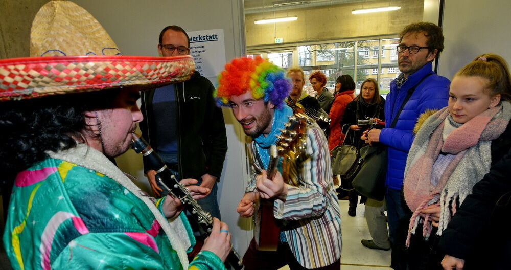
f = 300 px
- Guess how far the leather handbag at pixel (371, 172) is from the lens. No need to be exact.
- Approx. 137 cm.
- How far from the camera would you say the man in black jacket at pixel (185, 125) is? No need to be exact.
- Approx. 145 cm.
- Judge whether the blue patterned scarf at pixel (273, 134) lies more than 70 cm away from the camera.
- Yes.
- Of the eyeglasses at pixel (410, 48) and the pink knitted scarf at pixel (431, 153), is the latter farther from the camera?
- No.
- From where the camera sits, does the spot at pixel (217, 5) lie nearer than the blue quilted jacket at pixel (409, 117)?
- No.
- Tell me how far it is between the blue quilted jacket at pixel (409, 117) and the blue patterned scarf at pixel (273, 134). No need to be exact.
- Approx. 59 cm.
